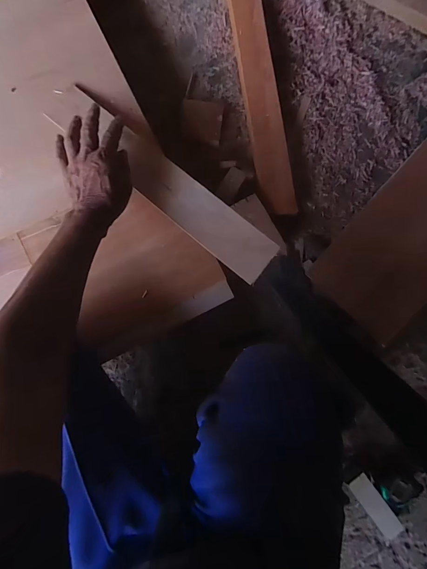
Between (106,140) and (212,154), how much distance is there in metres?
0.255

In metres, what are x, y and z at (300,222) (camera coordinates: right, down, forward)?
(0.176, -0.125, 0.651)

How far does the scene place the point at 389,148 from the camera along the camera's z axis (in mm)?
669

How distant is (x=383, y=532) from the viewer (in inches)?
23.96

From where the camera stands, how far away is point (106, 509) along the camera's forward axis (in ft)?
1.182

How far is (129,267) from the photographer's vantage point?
51.2cm

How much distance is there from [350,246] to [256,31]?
456mm

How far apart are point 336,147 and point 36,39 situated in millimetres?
587

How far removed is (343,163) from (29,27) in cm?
63.1

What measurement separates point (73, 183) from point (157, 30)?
0.430m

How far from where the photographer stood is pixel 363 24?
693 mm

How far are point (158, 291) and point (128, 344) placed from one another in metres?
0.097

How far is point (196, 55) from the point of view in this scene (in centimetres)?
66.6

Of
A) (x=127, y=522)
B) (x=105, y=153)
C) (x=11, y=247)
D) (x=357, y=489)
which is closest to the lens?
(x=127, y=522)

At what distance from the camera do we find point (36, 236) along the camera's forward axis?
0.532m

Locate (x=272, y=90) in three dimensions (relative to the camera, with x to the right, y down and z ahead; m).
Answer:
(0.114, -0.372, 0.617)

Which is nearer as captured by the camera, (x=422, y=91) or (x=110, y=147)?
(x=110, y=147)

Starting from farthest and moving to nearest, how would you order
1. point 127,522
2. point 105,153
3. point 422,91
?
point 422,91
point 105,153
point 127,522

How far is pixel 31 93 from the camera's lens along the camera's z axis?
0.548 metres

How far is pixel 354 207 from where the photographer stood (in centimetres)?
65.4

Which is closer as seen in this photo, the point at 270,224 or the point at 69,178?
the point at 69,178

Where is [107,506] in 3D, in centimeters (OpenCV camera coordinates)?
(-11.9, 25.0, 36.2)

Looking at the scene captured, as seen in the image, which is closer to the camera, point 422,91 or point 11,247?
point 11,247
